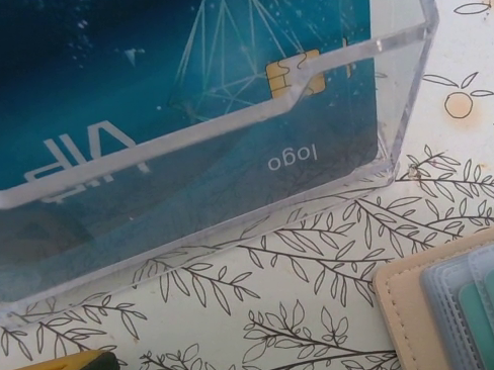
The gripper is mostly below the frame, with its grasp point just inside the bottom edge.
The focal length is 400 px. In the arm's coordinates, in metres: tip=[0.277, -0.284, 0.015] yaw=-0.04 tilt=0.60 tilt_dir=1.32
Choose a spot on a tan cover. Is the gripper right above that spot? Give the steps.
Tan cover: at (409, 315)
Going straight down, the gripper lands at: (306, 360)
Offset right in the picture ≈ 0.027 m
Offset up in the picture ≈ 0.011 m
Picture right, in the arm's axes = (cos(yaw), sin(yaw)) = (cos(-0.04), sin(-0.04)) = (0.999, -0.040)
Picture up, in the arm's axes = (-sin(yaw), cos(yaw)) = (0.040, 0.999)
Move = offset right × picture right + offset up × picture up = 0.027 × (0.999, -0.040) + 0.011 × (0.040, 0.999) = (0.027, 0.010) m
Goal = tip + move = (0.277, -0.284) + (0.027, 0.010) = (0.304, -0.274) m
Length of the move = √(0.027² + 0.010²) = 0.029 m
Lined up (within 0.02 m)? 0.029 ≥ 0.02, so no
